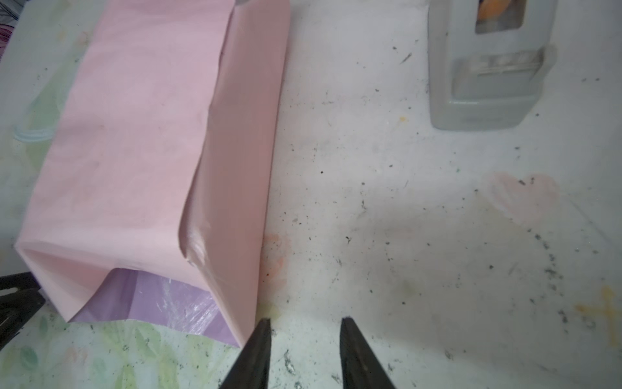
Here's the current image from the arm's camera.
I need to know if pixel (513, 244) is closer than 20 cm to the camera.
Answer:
Yes
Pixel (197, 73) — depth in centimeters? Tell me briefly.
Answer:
Close to 12.8 cm.
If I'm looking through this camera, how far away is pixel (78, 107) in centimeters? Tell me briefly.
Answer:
Close to 15.6 cm.
